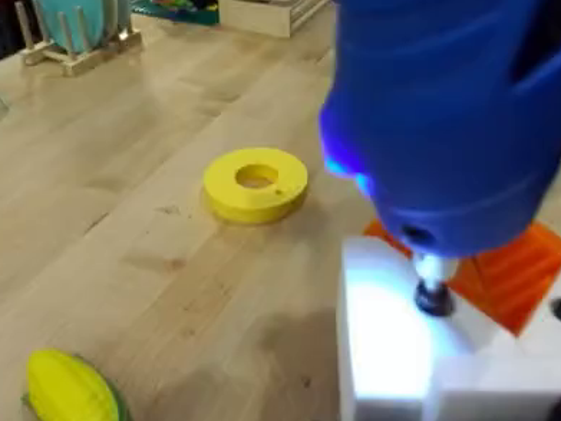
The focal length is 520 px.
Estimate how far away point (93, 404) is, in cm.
26.5
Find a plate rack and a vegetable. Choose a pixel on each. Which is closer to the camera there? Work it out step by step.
Plate rack: pixel (82, 61), depth ≈ 64.0 cm
Vegetable: pixel (73, 390), depth ≈ 27.2 cm
Compare the depths: 27.2 < 64.0
Closer: vegetable
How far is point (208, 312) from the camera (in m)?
0.35
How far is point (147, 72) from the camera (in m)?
0.65
